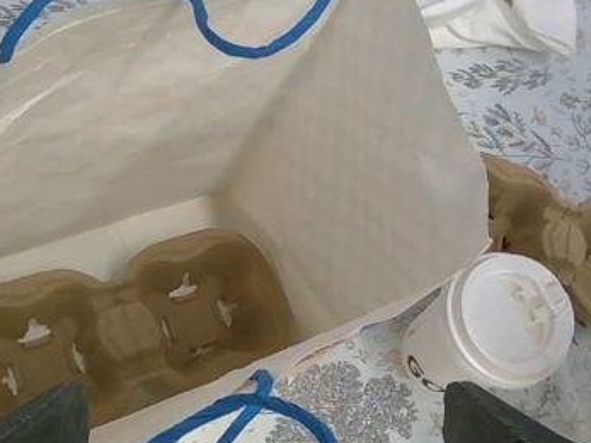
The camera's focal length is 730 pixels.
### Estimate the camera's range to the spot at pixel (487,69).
27.5 inches

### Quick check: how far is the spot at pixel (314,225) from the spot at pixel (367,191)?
2.8 inches

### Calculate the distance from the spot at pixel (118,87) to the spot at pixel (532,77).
18.6 inches

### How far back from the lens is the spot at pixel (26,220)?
17.9 inches

